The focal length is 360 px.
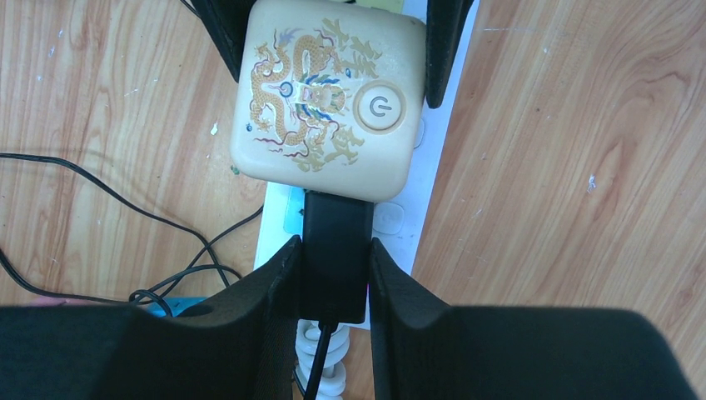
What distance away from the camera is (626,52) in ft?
0.63

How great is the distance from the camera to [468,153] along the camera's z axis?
0.20 metres

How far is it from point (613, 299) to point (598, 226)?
51 millimetres

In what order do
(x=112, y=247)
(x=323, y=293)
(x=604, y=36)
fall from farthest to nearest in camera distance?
(x=112, y=247)
(x=604, y=36)
(x=323, y=293)

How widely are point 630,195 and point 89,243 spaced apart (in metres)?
0.32

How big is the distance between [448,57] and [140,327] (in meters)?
0.09

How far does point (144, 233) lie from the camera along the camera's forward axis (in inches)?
8.42

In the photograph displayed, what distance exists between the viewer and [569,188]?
20.8cm

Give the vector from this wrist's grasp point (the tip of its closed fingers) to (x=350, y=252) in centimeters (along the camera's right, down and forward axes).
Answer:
(0.6, 0.0, -1.9)

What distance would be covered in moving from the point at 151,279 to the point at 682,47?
330 mm

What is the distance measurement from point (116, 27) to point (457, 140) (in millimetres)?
194

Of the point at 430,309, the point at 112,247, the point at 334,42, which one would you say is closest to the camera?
the point at 430,309

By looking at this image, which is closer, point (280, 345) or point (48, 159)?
point (280, 345)

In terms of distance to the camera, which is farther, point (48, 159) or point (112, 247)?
point (112, 247)

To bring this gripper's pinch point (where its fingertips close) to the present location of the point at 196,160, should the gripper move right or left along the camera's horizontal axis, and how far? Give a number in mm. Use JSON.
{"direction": "left", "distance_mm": 82}

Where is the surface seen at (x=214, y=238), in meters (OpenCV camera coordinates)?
(-0.080, 0.024, 0.212)

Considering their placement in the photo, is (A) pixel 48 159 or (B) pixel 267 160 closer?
(B) pixel 267 160

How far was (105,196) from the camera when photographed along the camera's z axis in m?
0.21

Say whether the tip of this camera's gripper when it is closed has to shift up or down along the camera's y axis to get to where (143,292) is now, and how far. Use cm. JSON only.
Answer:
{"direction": "down", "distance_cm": 3.7}

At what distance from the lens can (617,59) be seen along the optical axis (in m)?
0.19

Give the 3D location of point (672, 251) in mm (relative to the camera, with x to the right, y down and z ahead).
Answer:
(196, 32, 216)

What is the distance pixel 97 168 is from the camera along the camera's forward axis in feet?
0.67

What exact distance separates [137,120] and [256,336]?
17.9cm

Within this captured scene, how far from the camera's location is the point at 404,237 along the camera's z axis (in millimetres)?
163

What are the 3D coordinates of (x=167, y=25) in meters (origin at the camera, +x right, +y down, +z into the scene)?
(-0.097, -0.092, 0.189)

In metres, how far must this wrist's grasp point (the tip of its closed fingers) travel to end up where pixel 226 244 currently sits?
0.10

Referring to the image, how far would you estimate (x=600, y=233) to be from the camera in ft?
0.70
